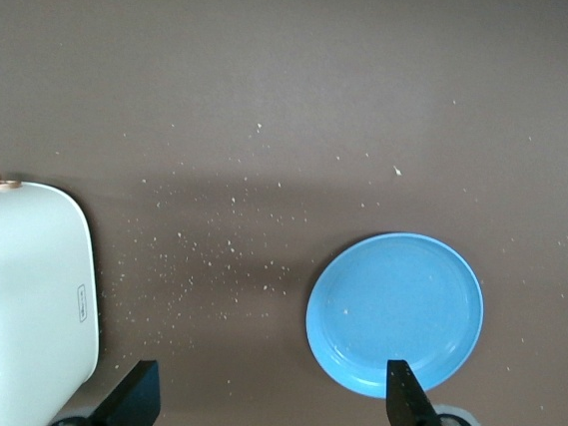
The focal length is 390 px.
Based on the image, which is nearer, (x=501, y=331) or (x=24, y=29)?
(x=24, y=29)

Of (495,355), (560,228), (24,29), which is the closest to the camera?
(24,29)

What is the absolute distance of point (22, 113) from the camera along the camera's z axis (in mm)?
399

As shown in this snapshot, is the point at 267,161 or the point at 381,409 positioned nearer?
the point at 267,161

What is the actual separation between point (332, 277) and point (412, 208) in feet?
0.385

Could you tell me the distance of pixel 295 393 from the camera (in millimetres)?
464

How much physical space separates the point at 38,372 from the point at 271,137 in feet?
0.972

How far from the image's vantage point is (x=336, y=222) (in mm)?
425

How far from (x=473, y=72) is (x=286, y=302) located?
319 millimetres

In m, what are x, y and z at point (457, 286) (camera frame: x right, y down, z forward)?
(0.196, 0.083, 0.426)

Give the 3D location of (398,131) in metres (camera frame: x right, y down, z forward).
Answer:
(0.122, -0.087, 0.407)

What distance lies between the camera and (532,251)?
434 mm

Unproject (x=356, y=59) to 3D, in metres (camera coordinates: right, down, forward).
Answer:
(0.074, -0.156, 0.393)

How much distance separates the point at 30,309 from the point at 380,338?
34.9 cm

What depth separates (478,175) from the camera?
1.365ft

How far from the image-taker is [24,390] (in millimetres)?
306

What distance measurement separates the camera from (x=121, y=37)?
387 mm

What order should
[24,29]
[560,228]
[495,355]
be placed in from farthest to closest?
[495,355]
[560,228]
[24,29]

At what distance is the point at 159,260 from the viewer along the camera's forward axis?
1.410ft

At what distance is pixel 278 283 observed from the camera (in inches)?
17.21

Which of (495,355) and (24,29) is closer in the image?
(24,29)

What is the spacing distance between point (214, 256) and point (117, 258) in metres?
0.106

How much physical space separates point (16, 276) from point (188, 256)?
0.539ft
